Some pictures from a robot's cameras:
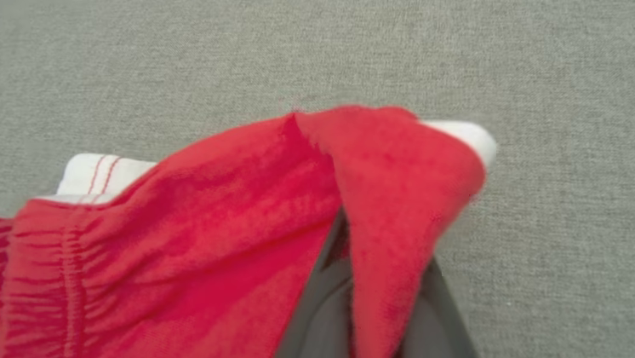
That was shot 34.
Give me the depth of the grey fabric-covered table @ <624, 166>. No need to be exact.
approx. 5 in
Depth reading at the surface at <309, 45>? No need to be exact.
approx. 7 in
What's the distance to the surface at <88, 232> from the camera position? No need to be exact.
approx. 5 in
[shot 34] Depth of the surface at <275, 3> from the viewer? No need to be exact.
approx. 7 in
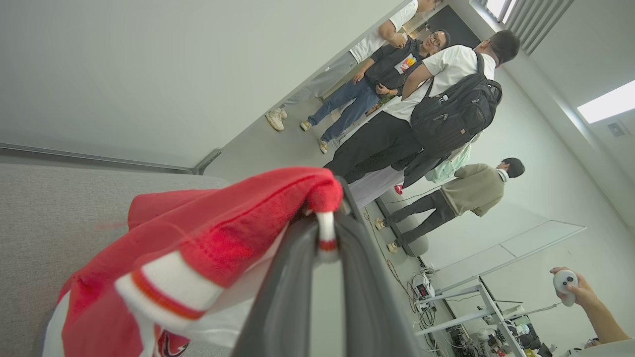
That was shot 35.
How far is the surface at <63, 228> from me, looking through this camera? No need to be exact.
approx. 13 in
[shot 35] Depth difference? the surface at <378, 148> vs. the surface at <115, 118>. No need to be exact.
approx. 31 in
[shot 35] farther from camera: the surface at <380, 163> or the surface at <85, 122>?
the surface at <380, 163>
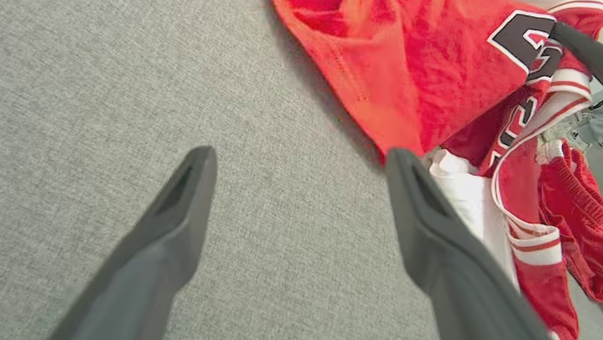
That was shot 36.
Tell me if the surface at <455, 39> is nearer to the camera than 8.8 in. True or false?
false
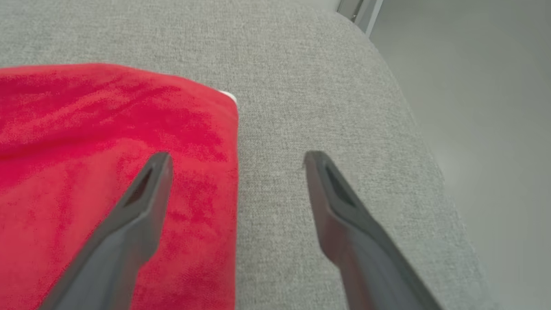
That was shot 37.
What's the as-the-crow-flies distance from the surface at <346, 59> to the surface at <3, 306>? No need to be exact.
approx. 8 in
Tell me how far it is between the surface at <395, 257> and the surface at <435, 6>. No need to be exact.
approx. 50 in
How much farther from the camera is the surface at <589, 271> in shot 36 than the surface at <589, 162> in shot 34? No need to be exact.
11 in
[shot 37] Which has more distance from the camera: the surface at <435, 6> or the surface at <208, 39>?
the surface at <435, 6>
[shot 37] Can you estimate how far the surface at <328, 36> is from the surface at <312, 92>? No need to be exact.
approx. 2 in
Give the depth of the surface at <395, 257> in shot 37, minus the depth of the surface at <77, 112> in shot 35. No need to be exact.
-18 in
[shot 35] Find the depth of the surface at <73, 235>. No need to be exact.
approx. 13 in
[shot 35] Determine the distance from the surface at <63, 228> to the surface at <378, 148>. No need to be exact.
approx. 51 in
